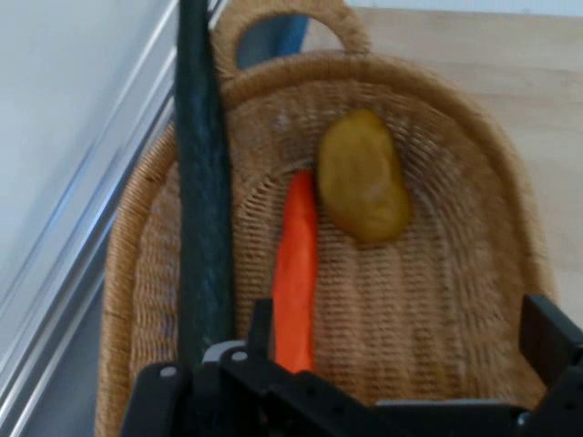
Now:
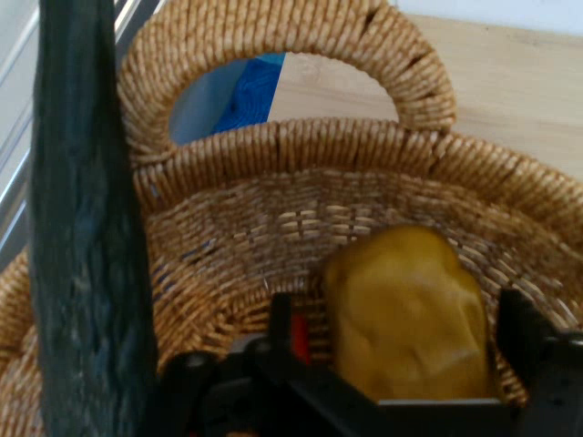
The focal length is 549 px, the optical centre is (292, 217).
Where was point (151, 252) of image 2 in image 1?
[229, 137]
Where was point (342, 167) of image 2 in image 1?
[323, 80]
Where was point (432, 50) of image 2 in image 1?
[352, 11]
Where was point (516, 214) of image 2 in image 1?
[409, 95]
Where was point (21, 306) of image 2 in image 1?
[167, 152]
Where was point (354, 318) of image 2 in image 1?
[327, 152]
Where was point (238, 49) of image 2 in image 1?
[263, 14]
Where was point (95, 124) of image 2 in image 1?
[202, 54]
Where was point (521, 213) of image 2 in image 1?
[410, 94]
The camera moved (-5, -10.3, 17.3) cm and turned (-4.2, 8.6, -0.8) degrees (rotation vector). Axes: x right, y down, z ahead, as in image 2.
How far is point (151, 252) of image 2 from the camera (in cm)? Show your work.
In image 1: (229, 137)
Lens distortion: small
Without the rotation = (229, 137) rotated by (4.2, -8.6, 0.8) degrees = (143, 91)
Shift in y = 91 - 252 = -161 px
Pixels from centre = 91 - 217 = -126 px
Depth = (focal length × move down - pixels from centre × move ahead) / shift = (549 × (-10.3) - (-126) × 17.3) / (-161) = (-5654.7 - (-2179.8)) / (-161) = -3474.9 / (-161) = 21.6 cm
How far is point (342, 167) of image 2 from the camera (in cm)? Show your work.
In image 1: (323, 80)
Lens distortion: small
Without the rotation = (323, 80) rotated by (4.2, -8.6, 0.8) degrees = (242, 36)
Shift in y = 36 - 167 = -131 px
Pixels from centre = 36 - 217 = -181 px
Depth = (focal length × move down - pixels from centre × move ahead) / shift = (549 × (-10.3) - (-181) × 17.3) / (-131) = (-5654.7 - (-3131.3)) / (-131) = -2523.4 / (-131) = 19.3 cm
